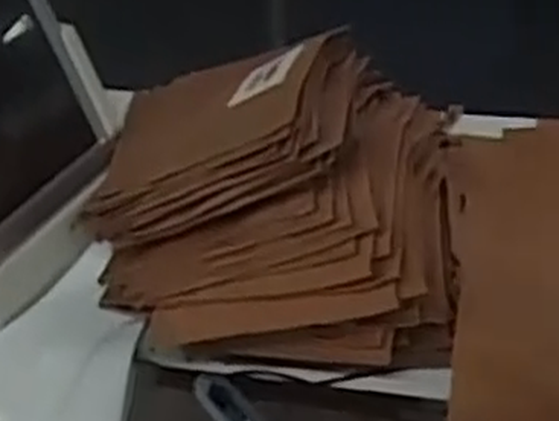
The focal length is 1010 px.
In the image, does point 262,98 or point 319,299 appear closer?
point 319,299

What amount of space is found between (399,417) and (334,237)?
104mm

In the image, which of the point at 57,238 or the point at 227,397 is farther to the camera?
the point at 57,238

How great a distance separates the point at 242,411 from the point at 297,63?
0.723ft

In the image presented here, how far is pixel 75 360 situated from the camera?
0.56m

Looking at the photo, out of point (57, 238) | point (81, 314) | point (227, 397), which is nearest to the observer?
point (227, 397)

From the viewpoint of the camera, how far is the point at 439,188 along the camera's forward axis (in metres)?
0.65

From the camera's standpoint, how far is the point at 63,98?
0.70 meters

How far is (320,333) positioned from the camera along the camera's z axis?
539 millimetres

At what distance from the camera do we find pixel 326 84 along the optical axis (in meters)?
0.62

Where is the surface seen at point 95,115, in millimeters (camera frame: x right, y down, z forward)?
(-118, -61, 645)

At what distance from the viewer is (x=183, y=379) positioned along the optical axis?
56.2 centimetres

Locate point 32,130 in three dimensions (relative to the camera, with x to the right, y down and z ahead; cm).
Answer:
(-17.8, -5.8, 72.7)

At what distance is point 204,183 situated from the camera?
0.56m

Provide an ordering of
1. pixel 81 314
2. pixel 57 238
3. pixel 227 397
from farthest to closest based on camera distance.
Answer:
pixel 57 238 → pixel 81 314 → pixel 227 397

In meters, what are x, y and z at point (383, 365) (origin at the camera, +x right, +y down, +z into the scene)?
(0.057, 0.085, 0.552)

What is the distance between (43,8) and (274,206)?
0.635 ft

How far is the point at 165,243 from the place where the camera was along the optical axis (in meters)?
0.58

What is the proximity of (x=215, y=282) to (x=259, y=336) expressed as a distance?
0.123ft

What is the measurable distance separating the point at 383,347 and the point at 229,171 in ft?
0.42

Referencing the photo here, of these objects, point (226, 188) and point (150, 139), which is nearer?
point (226, 188)

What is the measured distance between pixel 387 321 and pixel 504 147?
0.23 m

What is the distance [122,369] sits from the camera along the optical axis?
556 millimetres
